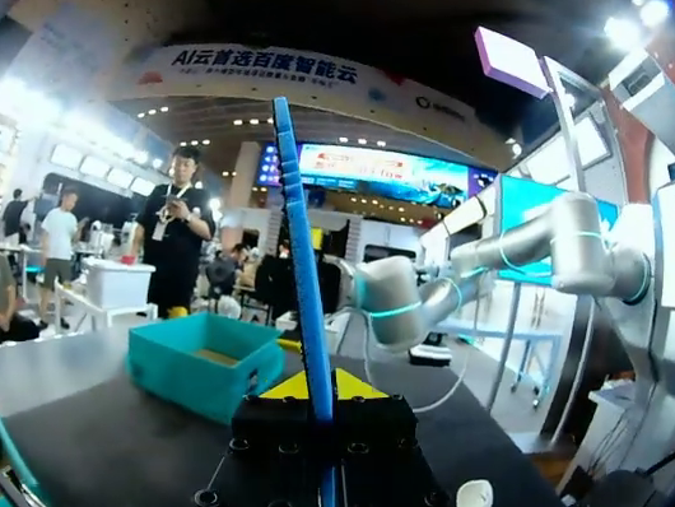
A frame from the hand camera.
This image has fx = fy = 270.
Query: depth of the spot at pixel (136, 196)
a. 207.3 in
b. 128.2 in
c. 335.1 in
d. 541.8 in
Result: a
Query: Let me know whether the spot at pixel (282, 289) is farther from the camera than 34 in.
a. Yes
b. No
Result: b
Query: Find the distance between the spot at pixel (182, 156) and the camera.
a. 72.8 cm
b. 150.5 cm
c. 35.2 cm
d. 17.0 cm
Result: b
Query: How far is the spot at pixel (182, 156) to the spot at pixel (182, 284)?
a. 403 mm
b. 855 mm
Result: b
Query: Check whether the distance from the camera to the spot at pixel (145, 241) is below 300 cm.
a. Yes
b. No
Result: a
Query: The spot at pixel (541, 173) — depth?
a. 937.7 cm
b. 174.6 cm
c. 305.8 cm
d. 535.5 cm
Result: c
